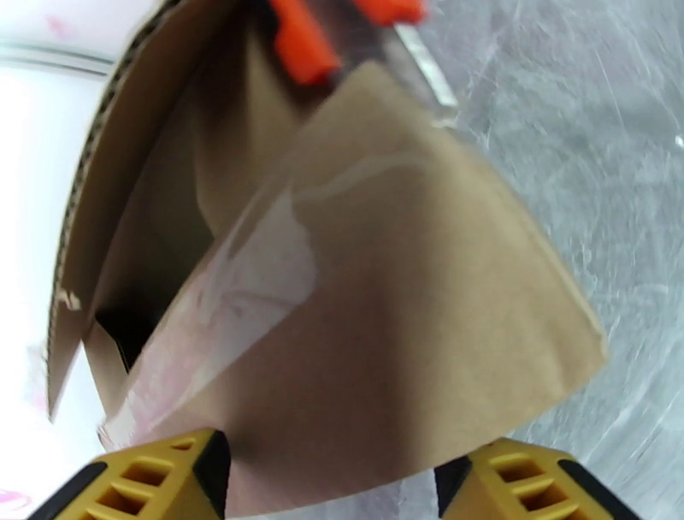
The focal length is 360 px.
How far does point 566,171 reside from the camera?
0.571 feet

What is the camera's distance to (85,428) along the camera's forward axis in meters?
0.32

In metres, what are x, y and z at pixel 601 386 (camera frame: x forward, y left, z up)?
(0.158, -0.159, -0.071)

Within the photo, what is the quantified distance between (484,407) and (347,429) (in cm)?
2.7

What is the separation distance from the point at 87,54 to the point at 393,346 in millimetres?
585

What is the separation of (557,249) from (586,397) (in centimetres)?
9.3

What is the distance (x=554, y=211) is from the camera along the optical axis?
181 millimetres

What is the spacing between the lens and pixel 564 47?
16.3cm

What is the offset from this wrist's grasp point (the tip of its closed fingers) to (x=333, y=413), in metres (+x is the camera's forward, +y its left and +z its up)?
(-0.026, 0.003, 0.021)

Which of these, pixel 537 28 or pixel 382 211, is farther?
pixel 537 28

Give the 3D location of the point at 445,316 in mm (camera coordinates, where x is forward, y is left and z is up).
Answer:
(51, -16, -7)

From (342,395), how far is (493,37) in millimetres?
253

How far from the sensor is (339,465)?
0.07 meters

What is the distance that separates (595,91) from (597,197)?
0.232ft

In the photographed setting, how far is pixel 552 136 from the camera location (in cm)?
17.8

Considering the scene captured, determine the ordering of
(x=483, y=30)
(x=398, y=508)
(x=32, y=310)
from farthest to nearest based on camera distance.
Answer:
(x=32, y=310), (x=398, y=508), (x=483, y=30)

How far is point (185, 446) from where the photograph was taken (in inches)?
3.00

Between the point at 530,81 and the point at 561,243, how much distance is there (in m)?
0.11

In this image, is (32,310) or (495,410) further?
(32,310)

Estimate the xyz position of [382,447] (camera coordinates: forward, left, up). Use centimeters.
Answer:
(6.2, -0.9, -3.4)

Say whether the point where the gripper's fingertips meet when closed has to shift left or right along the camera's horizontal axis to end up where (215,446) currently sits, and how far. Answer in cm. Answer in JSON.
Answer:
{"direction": "left", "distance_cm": 3.3}

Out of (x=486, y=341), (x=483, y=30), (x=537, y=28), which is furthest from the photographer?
(x=483, y=30)

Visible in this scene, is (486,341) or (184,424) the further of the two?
(184,424)

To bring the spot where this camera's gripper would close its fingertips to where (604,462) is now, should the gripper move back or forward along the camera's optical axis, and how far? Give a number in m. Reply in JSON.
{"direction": "forward", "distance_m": 0.058}

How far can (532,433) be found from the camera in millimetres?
184

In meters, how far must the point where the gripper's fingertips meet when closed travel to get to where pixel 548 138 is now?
0.20

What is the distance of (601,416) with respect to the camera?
0.15 meters
